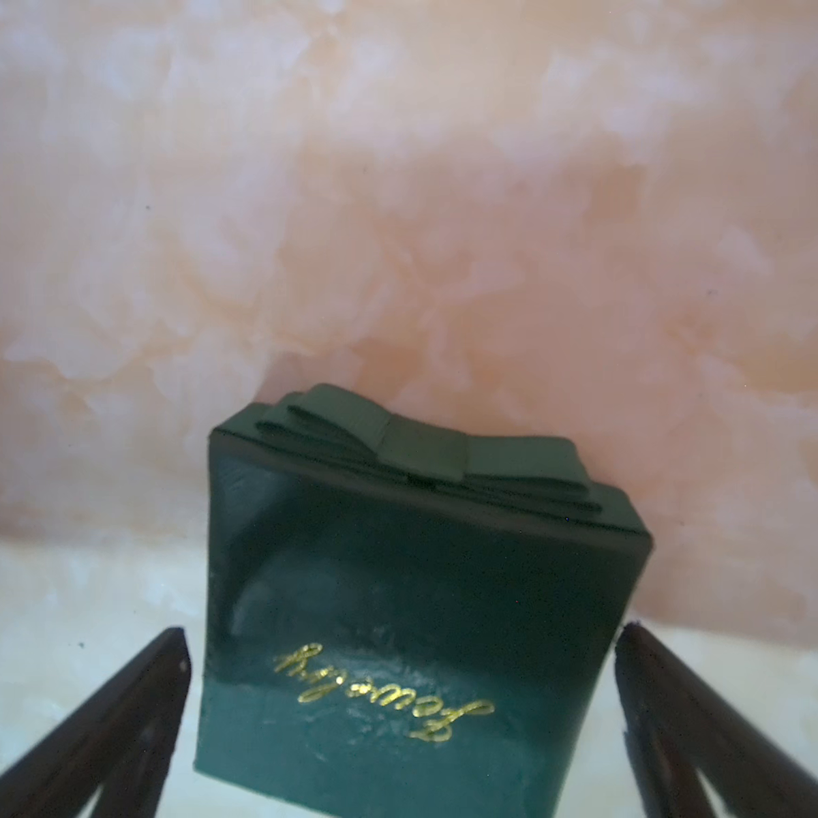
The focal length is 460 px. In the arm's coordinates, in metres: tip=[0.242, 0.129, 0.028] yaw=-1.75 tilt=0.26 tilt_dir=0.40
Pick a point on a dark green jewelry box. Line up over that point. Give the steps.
Dark green jewelry box: pixel (452, 694)
Spot straight below the gripper: (400, 656)
Error right in the image ≈ 0.011 m
Error up in the image ≈ 0.002 m
Image right, in the arm's axes = (cos(yaw), sin(yaw)) = (cos(-1.75), sin(-1.75)) = (-0.178, -0.984)
Image up, in the arm's axes = (-sin(yaw), cos(yaw)) = (0.984, -0.178)
Move = error right * image right + error up * image up = 0.011 * (-0.178, -0.984) + 0.002 * (0.984, -0.178) = (0.000, -0.011) m
Goal = tip + move = (0.242, 0.129) + (0.000, -0.011) = (0.242, 0.118) m
Distance to move = sqrt(0.000^2 + (-0.011)^2) = 0.011 m
Lined up before the move (within 0.02 m)? 0.011 < 0.02, so yes
